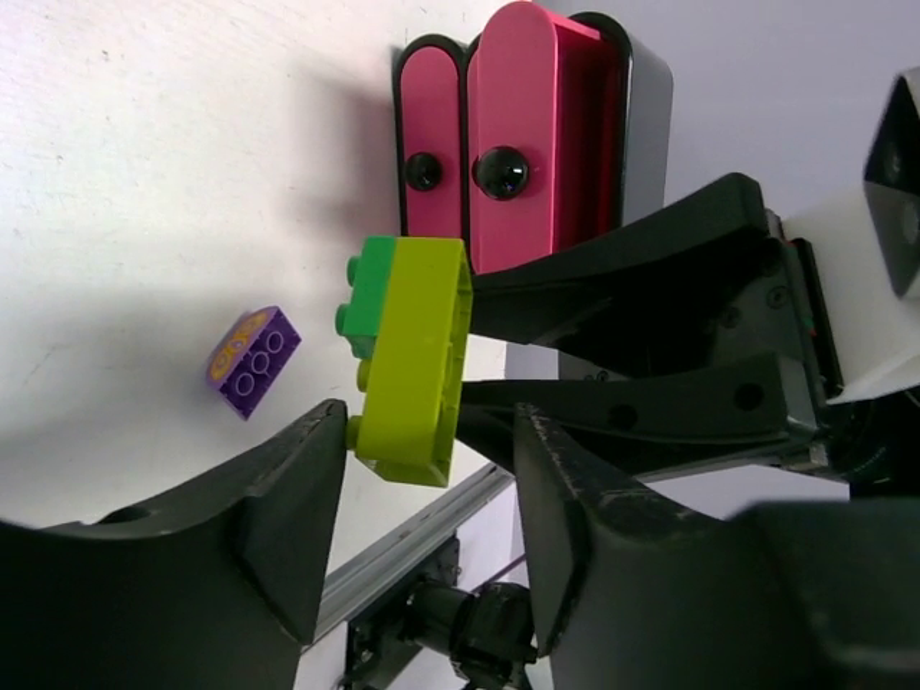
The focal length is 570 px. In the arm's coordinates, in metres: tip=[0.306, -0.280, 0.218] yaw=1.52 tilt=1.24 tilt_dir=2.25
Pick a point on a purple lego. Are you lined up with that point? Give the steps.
Purple lego: at (250, 358)
Spot straight below the gripper: (6, 350)
Gap right in the image ~ 0.112 m
Gap up in the image ~ -0.024 m
Image right, in the arm's axes = (cos(yaw), sin(yaw)) = (cos(1.52), sin(1.52)) = (0.051, 0.999)
Image up, in the arm's axes = (-sin(yaw), cos(yaw)) = (-0.999, 0.051)
Move = gap right * image right + gap up * image up = 0.112 * (0.051, 0.999) + (-0.024) * (-0.999, 0.051) = (0.030, 0.111) m
Target = tip + move = (0.306, -0.280) + (0.030, 0.111) = (0.336, -0.169) m
Length of the move = sqrt(0.030**2 + 0.111**2) = 0.115 m
Lined up (within 0.02 m)? 0.115 >= 0.02, so no
